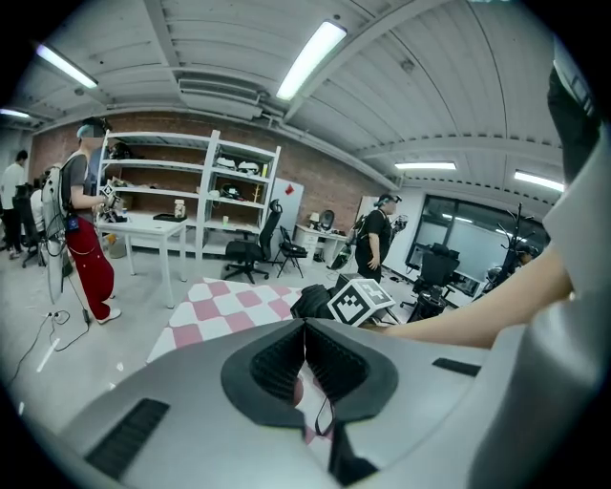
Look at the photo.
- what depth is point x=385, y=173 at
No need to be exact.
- 3.79 m
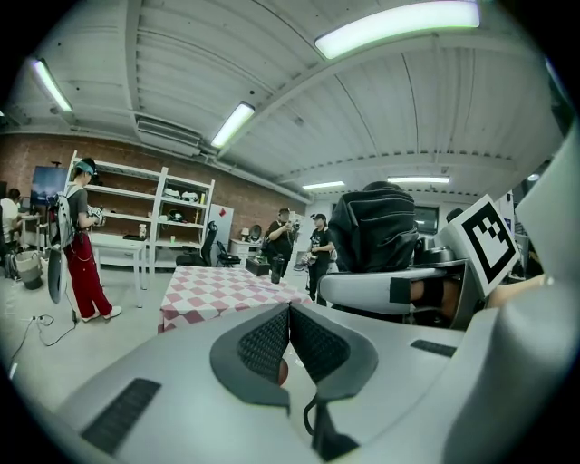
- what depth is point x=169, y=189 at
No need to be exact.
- 2.02 m
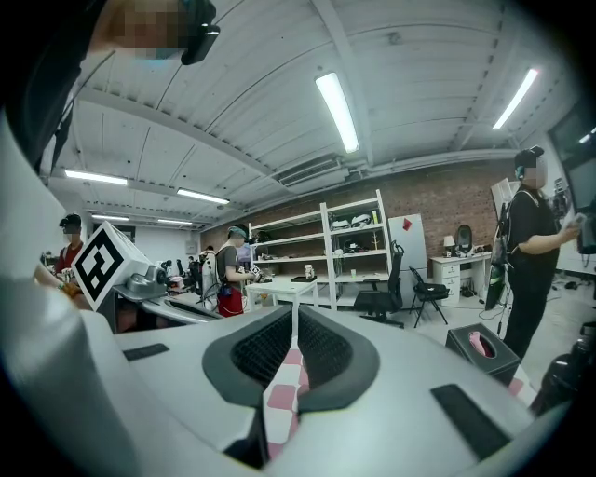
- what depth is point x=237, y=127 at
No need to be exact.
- 1.63 m
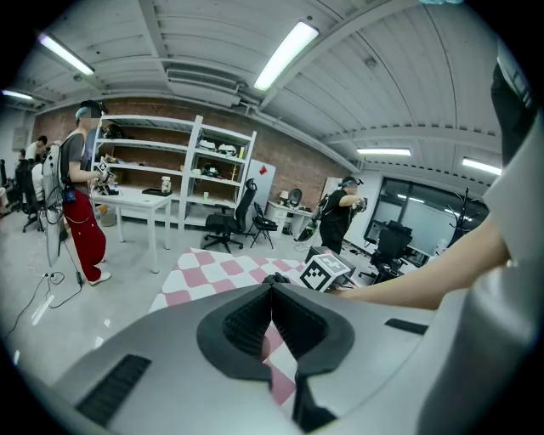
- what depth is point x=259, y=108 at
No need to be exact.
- 2.24 m
